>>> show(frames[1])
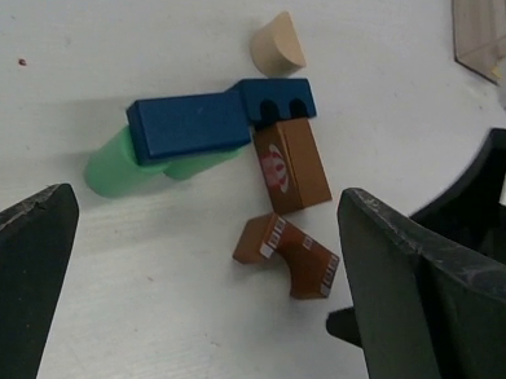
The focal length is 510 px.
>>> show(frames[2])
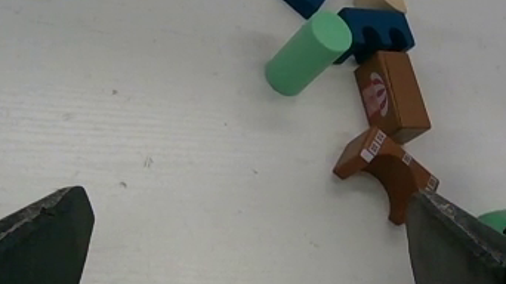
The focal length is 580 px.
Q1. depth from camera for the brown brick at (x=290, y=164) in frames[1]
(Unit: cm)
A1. Approximately 34 cm.

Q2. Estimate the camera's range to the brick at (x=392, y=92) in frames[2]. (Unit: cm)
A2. Approximately 40 cm.

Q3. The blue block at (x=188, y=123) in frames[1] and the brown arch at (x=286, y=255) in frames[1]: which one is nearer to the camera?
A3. The blue block.

